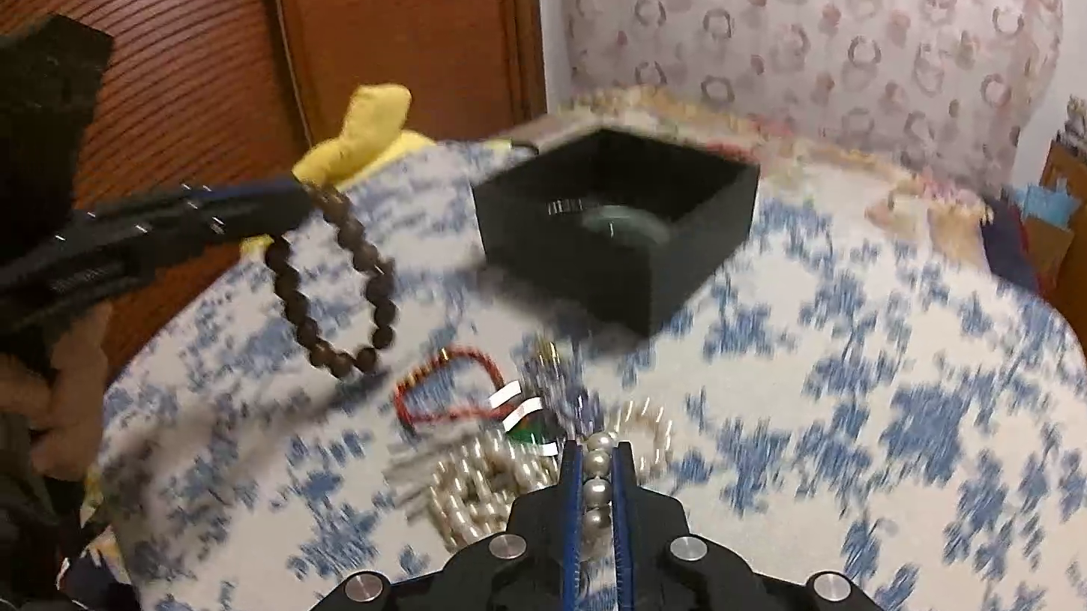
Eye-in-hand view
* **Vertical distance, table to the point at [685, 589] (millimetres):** 85
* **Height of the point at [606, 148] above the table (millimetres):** 40
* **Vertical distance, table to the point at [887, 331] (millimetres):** 0
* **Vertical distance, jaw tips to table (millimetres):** 51
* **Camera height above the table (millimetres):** 168
